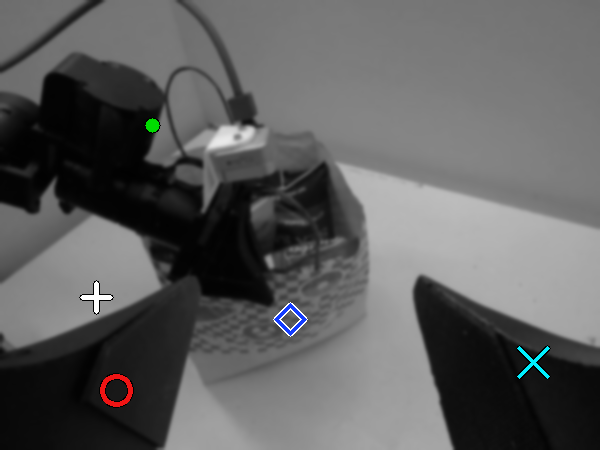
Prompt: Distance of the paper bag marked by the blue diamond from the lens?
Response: 17 in

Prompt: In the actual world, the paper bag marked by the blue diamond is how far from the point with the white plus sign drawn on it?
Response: 18 in

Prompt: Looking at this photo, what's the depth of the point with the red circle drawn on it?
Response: 3 in

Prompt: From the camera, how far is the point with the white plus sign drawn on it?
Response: 27 in

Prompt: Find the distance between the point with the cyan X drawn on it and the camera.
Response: 3 in

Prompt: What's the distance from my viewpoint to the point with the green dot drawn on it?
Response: 11 in

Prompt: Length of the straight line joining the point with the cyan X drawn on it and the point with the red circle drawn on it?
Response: 4 in

